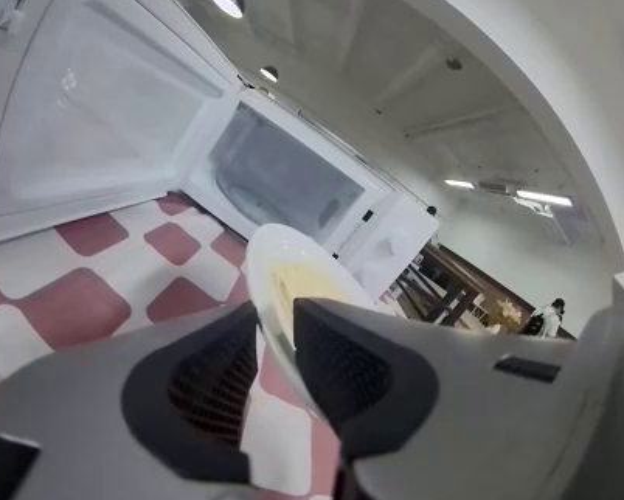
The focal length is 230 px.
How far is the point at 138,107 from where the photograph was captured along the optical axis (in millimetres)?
160

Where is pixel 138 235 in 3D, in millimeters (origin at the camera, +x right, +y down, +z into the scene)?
(-215, -8, 247)

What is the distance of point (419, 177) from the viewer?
17.350 feet

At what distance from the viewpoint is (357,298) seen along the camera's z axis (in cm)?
19.6

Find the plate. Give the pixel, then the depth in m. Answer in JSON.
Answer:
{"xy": [286, 255], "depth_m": 0.169}

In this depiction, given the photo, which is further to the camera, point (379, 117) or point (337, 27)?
point (379, 117)

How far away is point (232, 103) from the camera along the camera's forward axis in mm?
317

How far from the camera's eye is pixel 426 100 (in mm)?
3275

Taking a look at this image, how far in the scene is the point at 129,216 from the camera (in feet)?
0.826

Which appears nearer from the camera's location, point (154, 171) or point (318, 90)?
point (154, 171)

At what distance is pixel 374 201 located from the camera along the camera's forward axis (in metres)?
0.403

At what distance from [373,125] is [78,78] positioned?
547.3 cm

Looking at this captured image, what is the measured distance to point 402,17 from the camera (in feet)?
6.258

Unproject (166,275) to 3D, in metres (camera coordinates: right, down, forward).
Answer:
(-0.164, 0.037, 0.243)

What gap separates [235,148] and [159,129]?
0.350 metres

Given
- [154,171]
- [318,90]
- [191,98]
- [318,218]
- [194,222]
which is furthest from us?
[318,90]

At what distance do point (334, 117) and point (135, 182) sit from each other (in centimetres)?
510.5

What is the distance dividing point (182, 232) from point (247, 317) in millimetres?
277
